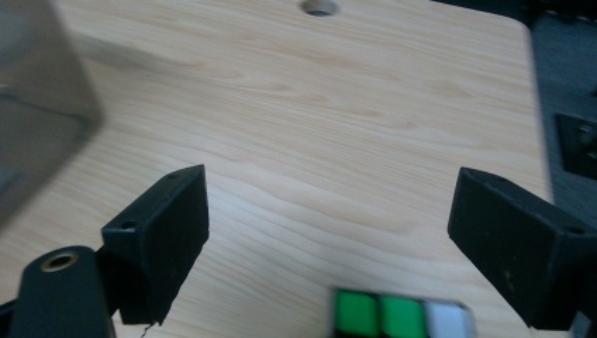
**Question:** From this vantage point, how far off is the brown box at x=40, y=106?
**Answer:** roughly 26 cm

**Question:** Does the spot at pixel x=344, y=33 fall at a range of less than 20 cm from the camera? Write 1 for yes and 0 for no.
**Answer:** 0

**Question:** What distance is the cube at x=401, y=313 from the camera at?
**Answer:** roughly 12 cm

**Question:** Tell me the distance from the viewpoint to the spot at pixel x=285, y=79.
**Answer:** roughly 30 cm

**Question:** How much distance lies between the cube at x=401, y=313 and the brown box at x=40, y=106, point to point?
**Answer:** roughly 31 cm

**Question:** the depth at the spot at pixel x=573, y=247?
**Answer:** roughly 6 cm

